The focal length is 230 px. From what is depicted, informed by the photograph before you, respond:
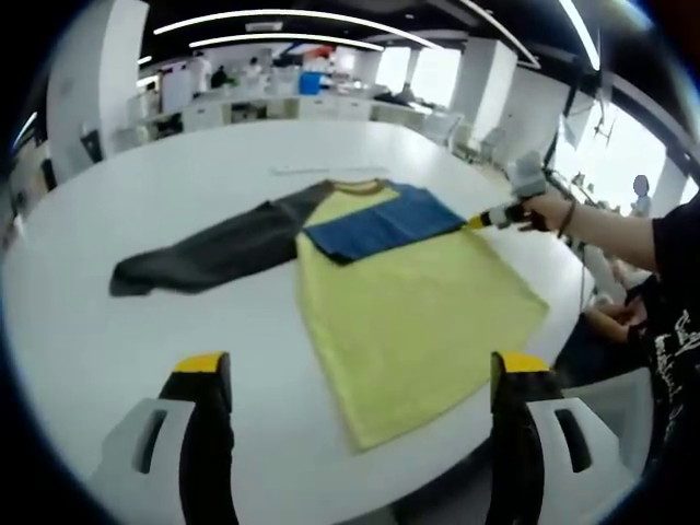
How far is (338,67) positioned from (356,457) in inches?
248.03

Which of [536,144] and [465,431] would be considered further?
[536,144]

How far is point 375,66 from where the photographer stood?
4.292 m

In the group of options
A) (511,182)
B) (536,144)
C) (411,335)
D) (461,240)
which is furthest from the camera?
(536,144)

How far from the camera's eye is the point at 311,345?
21.4 centimetres

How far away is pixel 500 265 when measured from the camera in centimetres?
36.2

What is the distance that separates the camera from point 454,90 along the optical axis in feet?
11.557

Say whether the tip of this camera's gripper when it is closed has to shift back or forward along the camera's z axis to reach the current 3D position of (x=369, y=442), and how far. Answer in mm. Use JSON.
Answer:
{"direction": "forward", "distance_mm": 29}

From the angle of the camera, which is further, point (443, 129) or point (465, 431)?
point (443, 129)

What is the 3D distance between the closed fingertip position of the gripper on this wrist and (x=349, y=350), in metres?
0.101

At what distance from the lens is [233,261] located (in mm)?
266

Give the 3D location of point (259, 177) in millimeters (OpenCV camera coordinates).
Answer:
(-209, -171, 440)

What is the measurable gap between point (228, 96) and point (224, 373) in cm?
255.1

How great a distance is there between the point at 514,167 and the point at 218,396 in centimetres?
44.9

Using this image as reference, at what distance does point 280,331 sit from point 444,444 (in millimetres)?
197

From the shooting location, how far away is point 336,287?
272 mm

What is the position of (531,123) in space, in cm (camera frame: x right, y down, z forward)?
(327.3, -258.2, 293.6)

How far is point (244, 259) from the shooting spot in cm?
27.3

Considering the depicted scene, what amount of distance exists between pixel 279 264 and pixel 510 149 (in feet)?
16.460

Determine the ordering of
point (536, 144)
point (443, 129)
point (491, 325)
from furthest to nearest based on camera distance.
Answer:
1. point (536, 144)
2. point (443, 129)
3. point (491, 325)

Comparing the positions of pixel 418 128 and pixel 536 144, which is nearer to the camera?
pixel 418 128

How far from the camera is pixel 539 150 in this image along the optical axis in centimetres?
301.4

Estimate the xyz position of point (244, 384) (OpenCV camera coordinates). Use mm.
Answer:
(-104, 114, 170)

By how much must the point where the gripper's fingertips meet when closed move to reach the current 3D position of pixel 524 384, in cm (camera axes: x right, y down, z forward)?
(6.9, 0.0, -5.9)

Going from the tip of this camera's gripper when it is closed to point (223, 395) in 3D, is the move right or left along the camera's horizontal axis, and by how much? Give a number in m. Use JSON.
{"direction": "left", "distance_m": 0.053}

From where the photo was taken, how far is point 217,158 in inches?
19.68

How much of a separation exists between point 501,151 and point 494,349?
5.005 m
